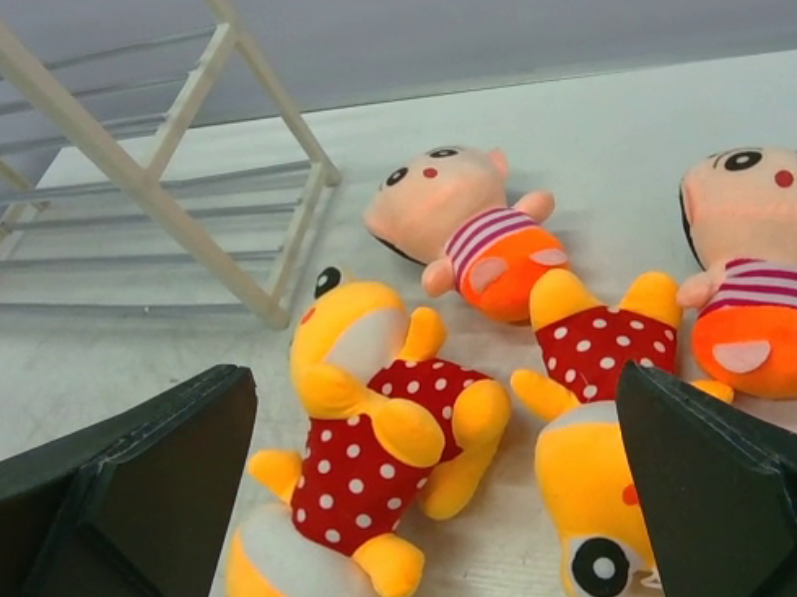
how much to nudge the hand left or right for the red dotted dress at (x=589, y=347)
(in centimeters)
Lining my fingers up with the red dotted dress at (x=589, y=347) takes a sideways move of 9.8 centimeters to the right.
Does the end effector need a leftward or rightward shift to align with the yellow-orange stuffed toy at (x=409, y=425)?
The side of the gripper that the yellow-orange stuffed toy at (x=409, y=425) is on is the left.
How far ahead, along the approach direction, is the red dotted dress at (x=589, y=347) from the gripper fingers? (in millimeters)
The forward distance from the fingertips along the gripper's pointing direction to the red dotted dress at (x=589, y=347) is 146 millimeters.
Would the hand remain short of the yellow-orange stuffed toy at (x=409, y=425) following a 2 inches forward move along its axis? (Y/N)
Y
